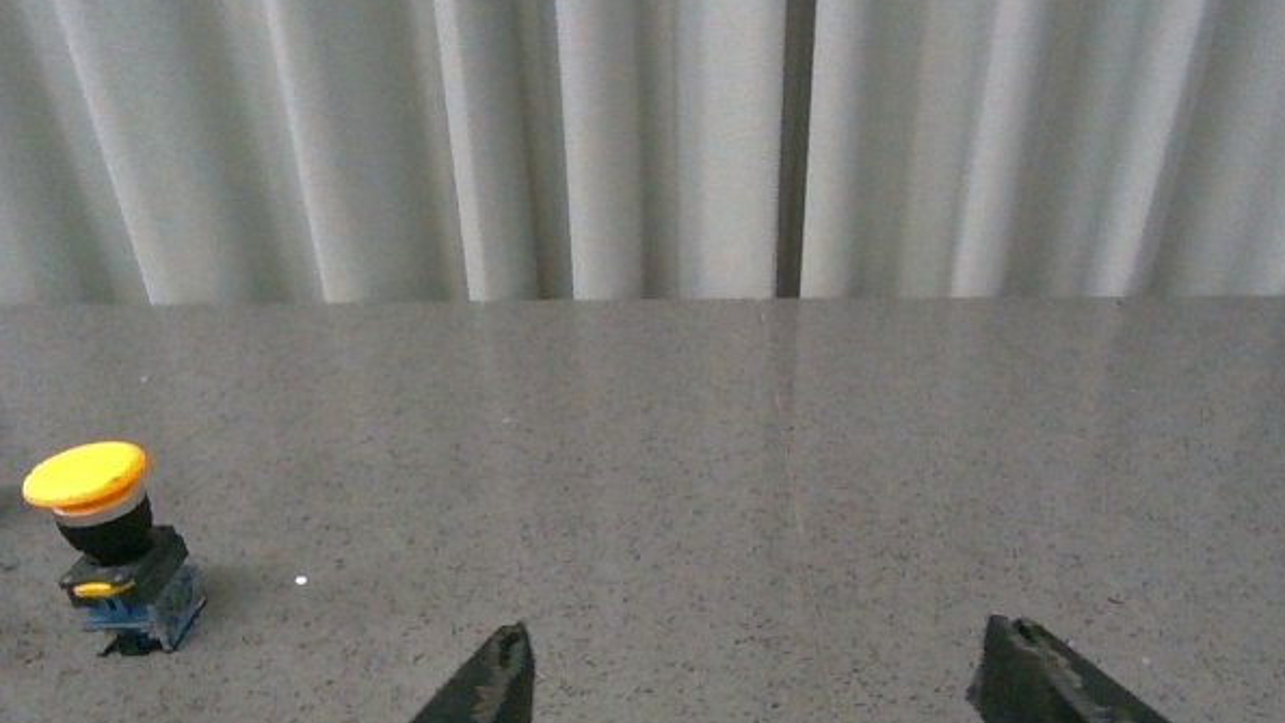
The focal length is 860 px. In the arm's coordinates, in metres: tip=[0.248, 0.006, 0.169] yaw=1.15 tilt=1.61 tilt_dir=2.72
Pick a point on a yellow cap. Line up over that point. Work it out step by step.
Yellow cap: pixel (87, 477)
Spot straight below the gripper: below the picture
Gap right in the picture ≈ -0.207 m
Gap up in the picture ≈ 0.176 m
Picture right, in the arm's axes = (cos(yaw), sin(yaw)) = (cos(1.15), sin(1.15)) = (0.408, 0.913)
Picture up, in the arm's axes = (-sin(yaw), cos(yaw)) = (-0.913, 0.408)
Move = gap right × picture right + gap up × picture up = -0.207 × (0.408, 0.913) + 0.176 × (-0.913, 0.408) = (-0.245, -0.117) m
New position = tip + move = (0.248, 0.006) + (-0.245, -0.117) = (0.003, -0.111) m
Distance to move = √((-0.245)² + (-0.117)²) = 0.272 m
Already lined up (within 0.02 m)? 0.272 ≥ 0.02, so no
